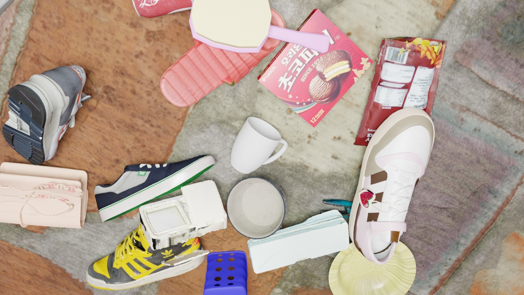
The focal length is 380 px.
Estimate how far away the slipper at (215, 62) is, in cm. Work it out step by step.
Edges: (160, 87), (285, 27)
True span parallel to the image plane ≈ 23.6 cm
Span in pixels = √((285 − 160)² + (87 − 27)²) = 139 px
Depth = focal length × true span / span in pixels = 380 × 23.6 / 139 = 64.5 cm
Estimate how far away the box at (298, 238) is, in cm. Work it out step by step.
Edges: (249, 255), (348, 227)
True span parallel to the image plane ≈ 20.0 cm
Span in pixels = √((348 − 249)² + (255 − 227)²) = 103 px
Depth = focal length × true span / span in pixels = 380 × 20.0 / 103 = 73.8 cm
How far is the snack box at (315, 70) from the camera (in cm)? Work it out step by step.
Edges: (345, 34), (285, 103)
True span parallel to the image plane ≈ 16.1 cm
Span in pixels = √((345 − 285)² + (103 − 34)²) = 91 px
Depth = focal length × true span / span in pixels = 380 × 16.1 / 91 = 67.2 cm
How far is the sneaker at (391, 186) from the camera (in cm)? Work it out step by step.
Edges: (414, 107), (366, 258)
True span parallel to the image plane ≈ 28.0 cm
Span in pixels = √((414 − 366)² + (258 − 107)²) = 158 px
Depth = focal length × true span / span in pixels = 380 × 28.0 / 158 = 67.3 cm
